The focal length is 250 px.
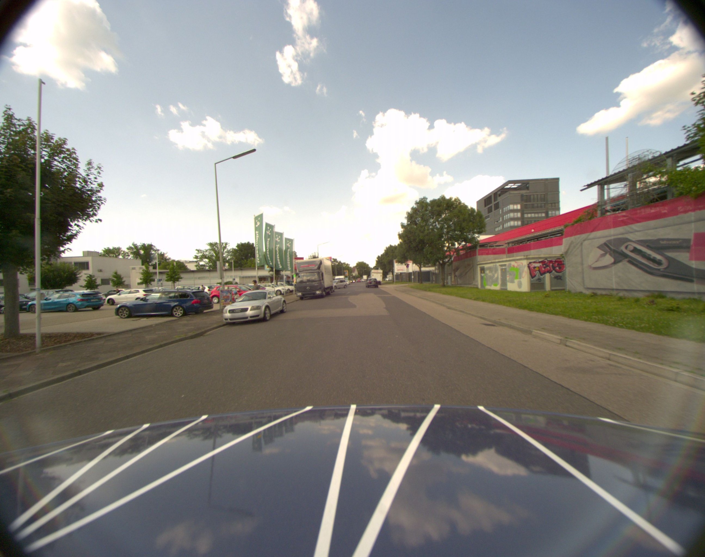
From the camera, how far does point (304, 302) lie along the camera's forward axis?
20041 mm

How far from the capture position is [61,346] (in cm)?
788

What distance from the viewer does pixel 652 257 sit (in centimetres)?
1032

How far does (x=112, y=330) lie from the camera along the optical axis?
411 inches

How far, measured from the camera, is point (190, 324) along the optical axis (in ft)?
36.2

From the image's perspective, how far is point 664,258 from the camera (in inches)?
388

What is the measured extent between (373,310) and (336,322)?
3825mm

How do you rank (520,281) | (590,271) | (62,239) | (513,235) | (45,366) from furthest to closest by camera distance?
1. (513,235)
2. (520,281)
3. (590,271)
4. (62,239)
5. (45,366)

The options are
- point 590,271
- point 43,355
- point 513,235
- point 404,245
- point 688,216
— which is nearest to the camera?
point 43,355

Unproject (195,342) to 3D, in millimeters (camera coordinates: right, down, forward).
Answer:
(-5402, 2096, 8455)

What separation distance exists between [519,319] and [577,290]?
25.1 feet

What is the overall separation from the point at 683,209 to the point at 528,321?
286 inches

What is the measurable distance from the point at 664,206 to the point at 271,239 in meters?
24.0

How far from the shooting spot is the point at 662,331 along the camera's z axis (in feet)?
20.5

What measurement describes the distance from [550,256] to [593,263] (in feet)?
26.7

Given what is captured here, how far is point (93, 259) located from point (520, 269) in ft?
254

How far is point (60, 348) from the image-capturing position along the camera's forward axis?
780cm

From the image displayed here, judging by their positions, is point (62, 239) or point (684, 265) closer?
point (62, 239)

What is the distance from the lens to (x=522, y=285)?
1886 centimetres

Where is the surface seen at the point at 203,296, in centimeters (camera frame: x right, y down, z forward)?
(-813, 82, 1338)

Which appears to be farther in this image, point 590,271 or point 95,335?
point 590,271

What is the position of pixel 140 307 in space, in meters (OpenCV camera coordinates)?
(-10.71, 1.33, 12.42)
